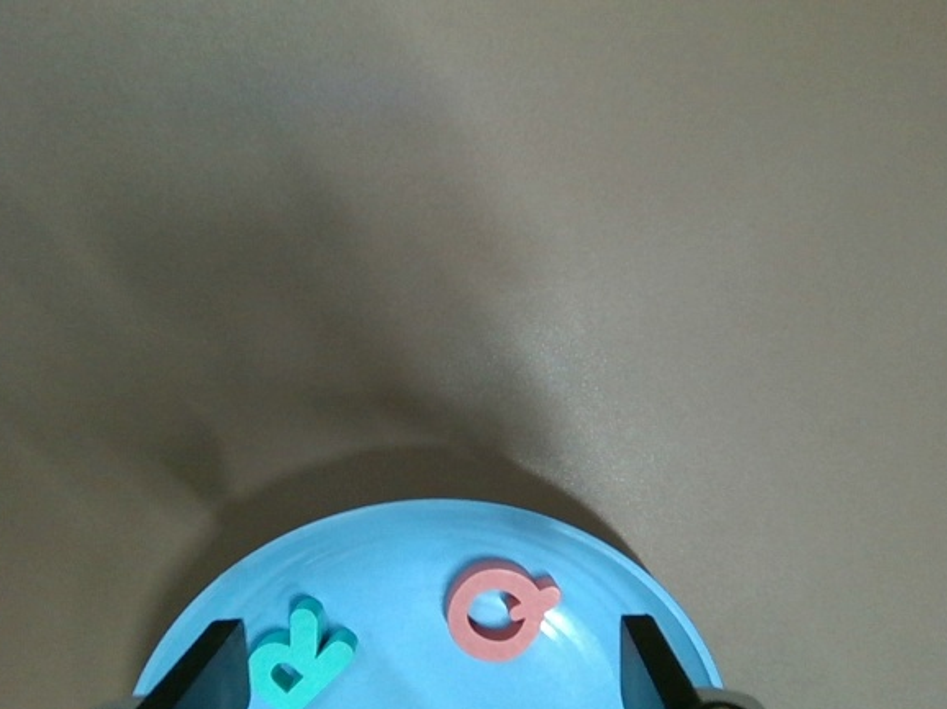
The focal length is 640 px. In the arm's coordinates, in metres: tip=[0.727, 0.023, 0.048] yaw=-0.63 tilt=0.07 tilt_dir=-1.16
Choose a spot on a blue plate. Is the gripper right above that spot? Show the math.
Blue plate: pixel (605, 565)
Spot straight below the gripper: (434, 558)
Error right in the image ≈ 0.052 m
Error up in the image ≈ 0.001 m
Image right, in the arm's axes = (cos(yaw), sin(yaw)) = (cos(-0.63), sin(-0.63)) = (0.808, -0.589)
Image up, in the arm's axes = (-sin(yaw), cos(yaw)) = (0.589, 0.808)
Move = error right · image right + error up · image up = 0.052 · (0.808, -0.589) + 0.001 · (0.589, 0.808) = (0.043, -0.030) m
Target = tip + move = (0.727, 0.023) + (0.043, -0.030) = (0.770, -0.007) m
Length of the move = √(0.043² + (-0.030)²) = 0.052 m
Lined up (within 0.02 m)? 0.052 ≥ 0.02, so no
